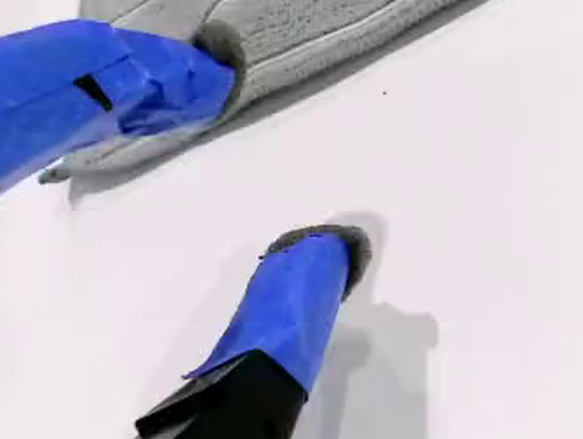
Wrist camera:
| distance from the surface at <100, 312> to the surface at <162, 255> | 2 cm |
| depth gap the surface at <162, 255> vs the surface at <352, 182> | 3 cm |
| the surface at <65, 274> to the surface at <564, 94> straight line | 13 cm |
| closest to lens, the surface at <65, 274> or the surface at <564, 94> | the surface at <564, 94> |
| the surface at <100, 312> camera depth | 19 cm |
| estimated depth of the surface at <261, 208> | 17 cm |
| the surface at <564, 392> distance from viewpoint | 12 cm |
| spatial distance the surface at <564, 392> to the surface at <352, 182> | 6 cm |
